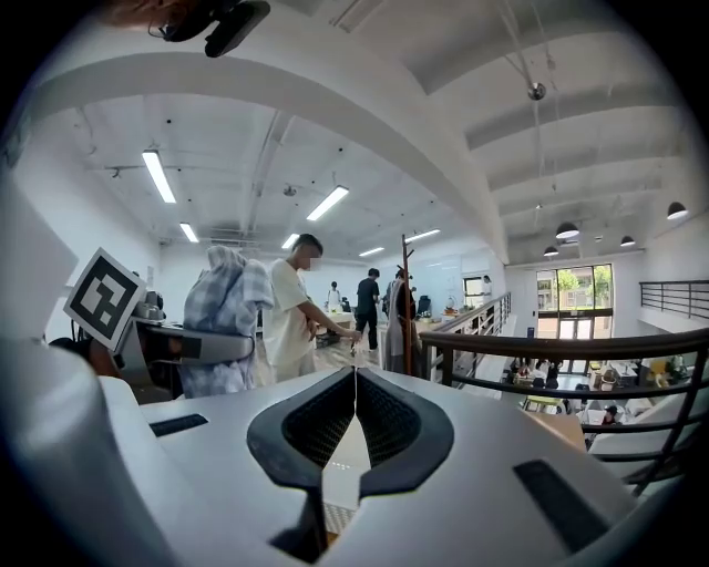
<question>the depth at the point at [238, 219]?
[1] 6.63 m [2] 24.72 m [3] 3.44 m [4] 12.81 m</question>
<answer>[3]</answer>
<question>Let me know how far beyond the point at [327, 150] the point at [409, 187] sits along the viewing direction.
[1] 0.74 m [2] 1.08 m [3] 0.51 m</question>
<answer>[2]</answer>
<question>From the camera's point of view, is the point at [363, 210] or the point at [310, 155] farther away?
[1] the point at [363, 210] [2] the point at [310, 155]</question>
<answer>[1]</answer>
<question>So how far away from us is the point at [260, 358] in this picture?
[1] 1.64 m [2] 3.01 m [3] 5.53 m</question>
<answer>[2]</answer>
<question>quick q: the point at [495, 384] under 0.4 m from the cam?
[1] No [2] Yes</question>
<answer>[1]</answer>
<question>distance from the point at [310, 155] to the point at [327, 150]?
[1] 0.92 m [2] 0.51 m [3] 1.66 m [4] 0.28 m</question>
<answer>[4]</answer>
